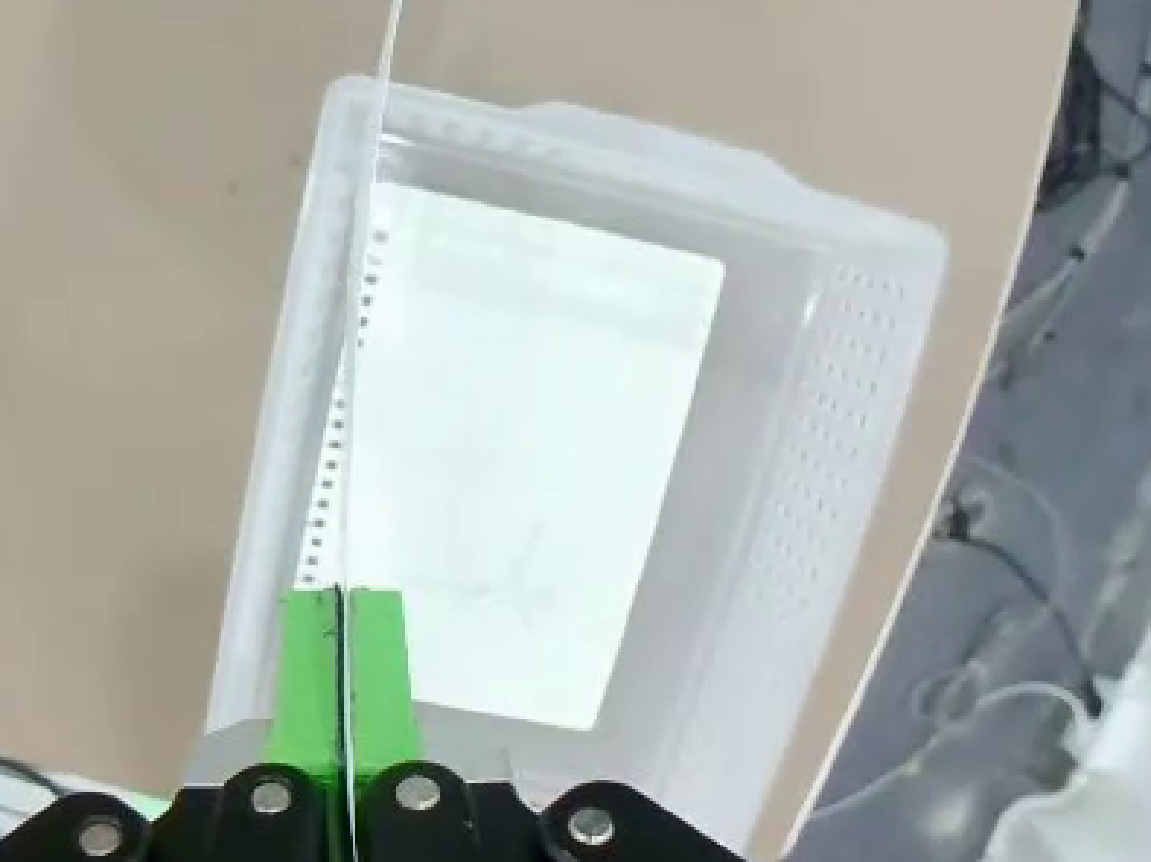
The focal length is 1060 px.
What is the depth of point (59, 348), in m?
0.411
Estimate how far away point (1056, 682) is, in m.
1.431
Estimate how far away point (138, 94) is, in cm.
38.8
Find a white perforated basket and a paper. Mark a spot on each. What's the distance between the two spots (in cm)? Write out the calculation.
White perforated basket: pixel (831, 278), depth ≈ 40.2 cm
Paper: pixel (534, 348), depth ≈ 41.1 cm
Difference in the image plane ≈ 12.3 cm
Depth difference = 41.1 - 40.2 = 0.9 cm
Distance = √(difference in the image plane² + depth difference²) = √(12.3² + 0.9²) = 12.3 cm
